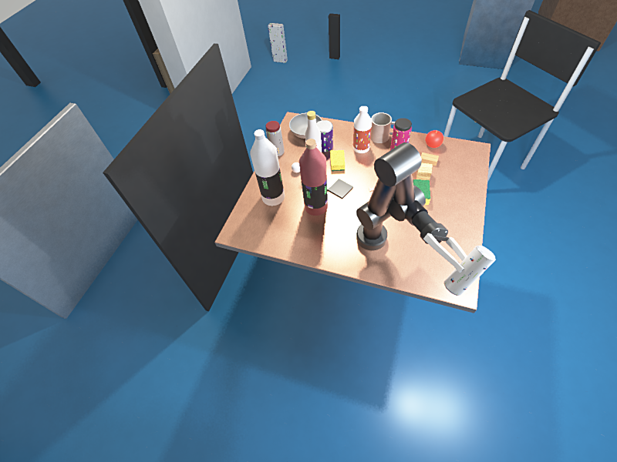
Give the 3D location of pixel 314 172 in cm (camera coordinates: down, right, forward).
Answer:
(-18.4, 1.8, 116.8)

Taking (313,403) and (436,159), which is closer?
(436,159)

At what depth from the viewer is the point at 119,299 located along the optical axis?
2.104m

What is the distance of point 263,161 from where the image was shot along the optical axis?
1.202 meters

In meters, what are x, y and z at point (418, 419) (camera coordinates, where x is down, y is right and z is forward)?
(0.845, 0.493, 1.658)

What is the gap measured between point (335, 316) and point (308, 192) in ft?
3.052

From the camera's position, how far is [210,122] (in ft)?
5.332

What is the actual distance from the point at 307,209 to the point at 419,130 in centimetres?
175.8

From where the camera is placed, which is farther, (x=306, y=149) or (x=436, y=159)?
(x=436, y=159)

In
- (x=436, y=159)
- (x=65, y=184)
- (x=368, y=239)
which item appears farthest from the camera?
(x=65, y=184)

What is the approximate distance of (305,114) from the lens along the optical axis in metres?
1.616

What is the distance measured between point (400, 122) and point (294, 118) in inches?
18.33

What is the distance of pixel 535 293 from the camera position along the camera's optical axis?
1.957 m

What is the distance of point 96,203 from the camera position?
207.7 cm

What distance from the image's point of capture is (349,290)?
80.31 inches

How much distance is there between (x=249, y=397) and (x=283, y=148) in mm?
1169

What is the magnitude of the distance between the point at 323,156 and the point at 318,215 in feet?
0.827

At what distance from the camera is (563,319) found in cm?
186.8

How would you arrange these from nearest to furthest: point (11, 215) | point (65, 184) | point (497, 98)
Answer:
point (11, 215)
point (65, 184)
point (497, 98)

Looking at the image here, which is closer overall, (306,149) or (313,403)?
(306,149)

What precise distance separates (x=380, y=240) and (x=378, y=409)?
915 mm

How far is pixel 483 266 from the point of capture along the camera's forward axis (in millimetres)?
885

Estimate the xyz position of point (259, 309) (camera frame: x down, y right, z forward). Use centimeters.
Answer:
(43.0, -26.6, 201.1)
